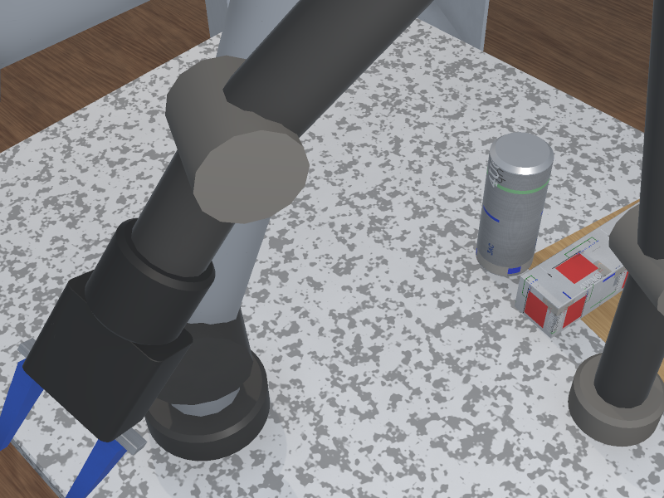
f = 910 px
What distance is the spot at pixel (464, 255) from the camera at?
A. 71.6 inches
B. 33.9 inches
B. 33.9 inches
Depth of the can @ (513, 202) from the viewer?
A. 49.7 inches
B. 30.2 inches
B. 30.2 inches
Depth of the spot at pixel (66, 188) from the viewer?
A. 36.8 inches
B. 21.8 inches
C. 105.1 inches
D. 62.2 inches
A. 36.8 inches
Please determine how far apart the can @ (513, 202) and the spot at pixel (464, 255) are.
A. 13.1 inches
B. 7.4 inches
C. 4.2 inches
C. 4.2 inches
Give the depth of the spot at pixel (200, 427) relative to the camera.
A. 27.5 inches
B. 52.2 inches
A. 27.5 inches
